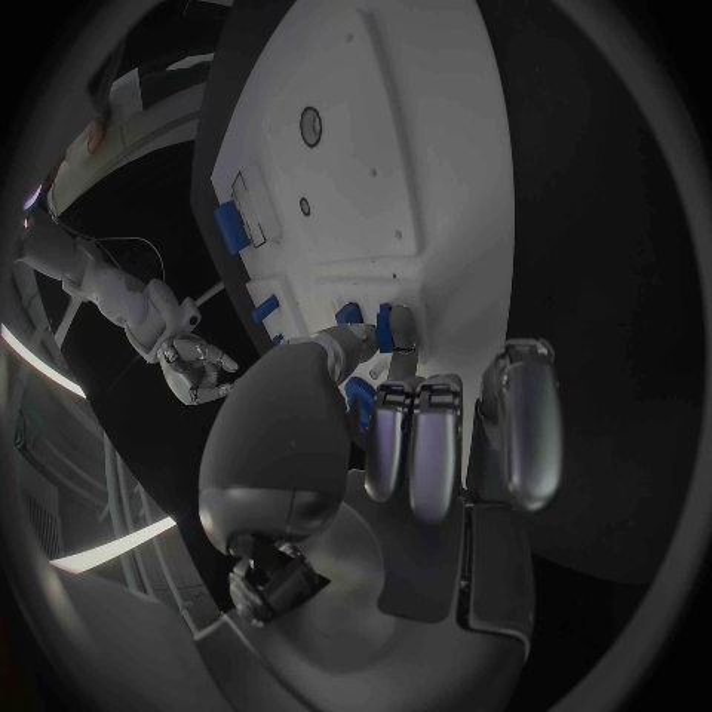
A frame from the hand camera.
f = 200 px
Camera-to-peg at (x=384, y=331) range? No need to be exact. -> 13cm.
the point at (x=436, y=239) further from lens than the point at (x=272, y=324) -> No.
Can you tell how far the point at (x=416, y=172) is from the camera? No need to be exact. -> 8cm.
Compute the depth of the point at (x=429, y=319) in camera coordinates. No need to be exact. -> 13cm.
Is the point at (x=282, y=238) nearer the camera than the point at (x=467, y=251), or is it the reverse? -> The point at (x=467, y=251).
depth from camera for the point at (x=460, y=181)
No need to be exact. -> 7cm.
What distance separates the peg at (x=384, y=331) from the point at (x=467, y=251)? No need to be exact. -> 6cm.
